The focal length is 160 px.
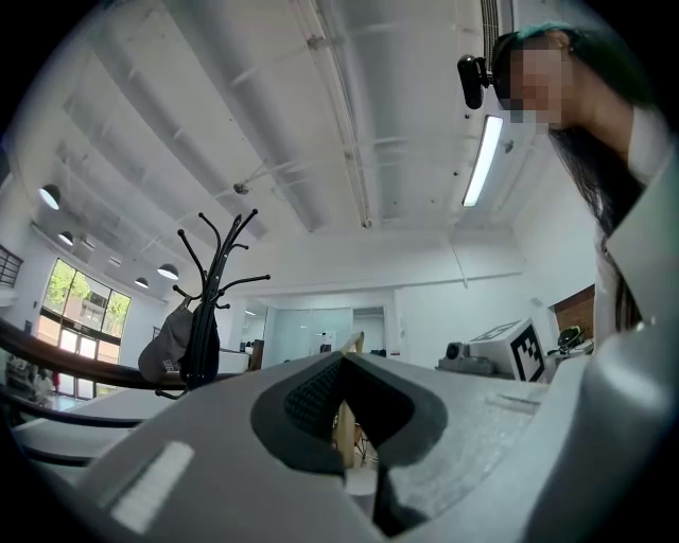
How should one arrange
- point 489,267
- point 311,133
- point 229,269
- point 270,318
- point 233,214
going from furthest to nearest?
point 270,318, point 229,269, point 233,214, point 489,267, point 311,133

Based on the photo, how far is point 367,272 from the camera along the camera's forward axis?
2.738 meters

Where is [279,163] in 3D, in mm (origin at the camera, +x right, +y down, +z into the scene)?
(-944, -1686, 2086)

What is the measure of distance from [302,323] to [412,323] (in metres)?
3.019

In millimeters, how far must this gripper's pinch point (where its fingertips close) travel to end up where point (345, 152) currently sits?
2432

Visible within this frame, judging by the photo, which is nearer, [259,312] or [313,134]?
[313,134]

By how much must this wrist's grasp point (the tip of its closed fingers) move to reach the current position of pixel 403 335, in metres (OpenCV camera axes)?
(1.005, 0.953, 2.316)

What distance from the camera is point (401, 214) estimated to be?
2.868 metres

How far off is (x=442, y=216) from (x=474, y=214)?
60.8cm

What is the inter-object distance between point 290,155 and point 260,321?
14.118 ft

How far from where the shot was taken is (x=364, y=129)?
1.507 meters

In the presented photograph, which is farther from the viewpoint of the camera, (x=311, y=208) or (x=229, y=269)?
(x=229, y=269)

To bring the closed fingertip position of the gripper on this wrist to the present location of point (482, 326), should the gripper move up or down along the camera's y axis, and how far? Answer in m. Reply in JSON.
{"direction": "down", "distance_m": 0.760}

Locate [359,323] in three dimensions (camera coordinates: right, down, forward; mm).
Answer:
(473, 1340, 4165)

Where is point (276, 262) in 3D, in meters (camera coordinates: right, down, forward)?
(-1.394, -0.246, 3.300)

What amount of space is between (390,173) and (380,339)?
365.5 cm

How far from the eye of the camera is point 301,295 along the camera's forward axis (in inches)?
117.98

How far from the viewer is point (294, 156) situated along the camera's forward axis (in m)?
1.988

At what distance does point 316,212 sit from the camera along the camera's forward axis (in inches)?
119.17

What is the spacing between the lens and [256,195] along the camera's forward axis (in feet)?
8.437

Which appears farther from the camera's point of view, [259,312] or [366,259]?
[259,312]

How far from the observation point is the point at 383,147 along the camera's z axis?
5.886 ft

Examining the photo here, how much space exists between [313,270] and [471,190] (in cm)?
279.6

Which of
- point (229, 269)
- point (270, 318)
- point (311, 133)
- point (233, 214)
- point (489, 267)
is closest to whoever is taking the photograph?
point (311, 133)

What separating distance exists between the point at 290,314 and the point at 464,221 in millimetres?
4838

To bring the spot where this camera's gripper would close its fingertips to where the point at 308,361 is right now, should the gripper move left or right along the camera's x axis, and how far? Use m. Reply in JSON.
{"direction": "left", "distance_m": 0.029}

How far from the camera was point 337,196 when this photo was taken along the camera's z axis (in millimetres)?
2648
